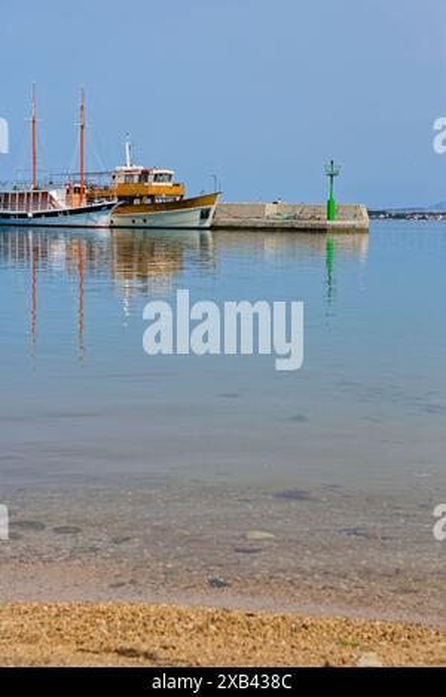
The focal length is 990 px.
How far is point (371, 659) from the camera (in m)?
4.424
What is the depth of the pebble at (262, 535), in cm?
676.6
